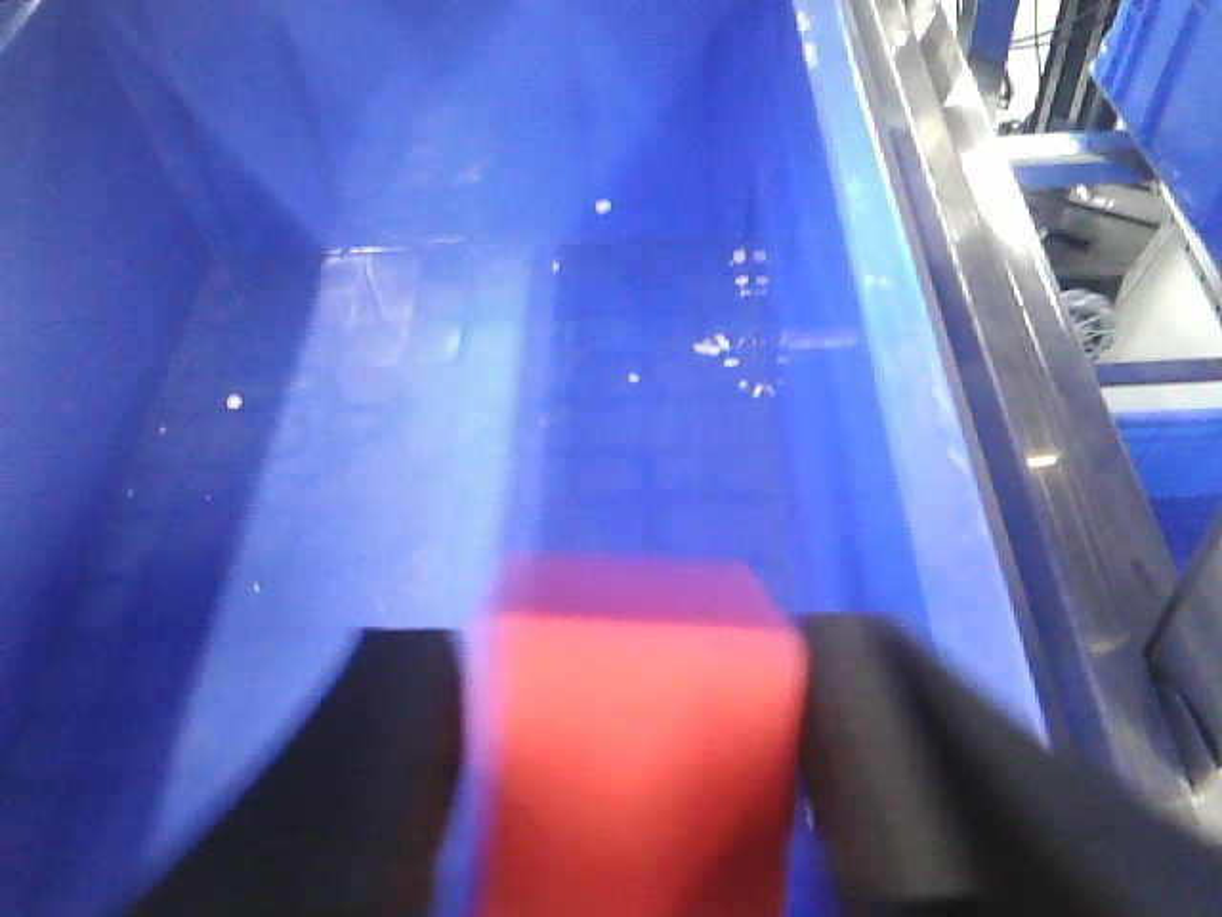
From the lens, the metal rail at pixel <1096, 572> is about 38 cm away.
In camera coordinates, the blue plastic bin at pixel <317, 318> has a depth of 52 cm.
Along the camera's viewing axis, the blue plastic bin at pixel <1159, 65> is 84 cm out.
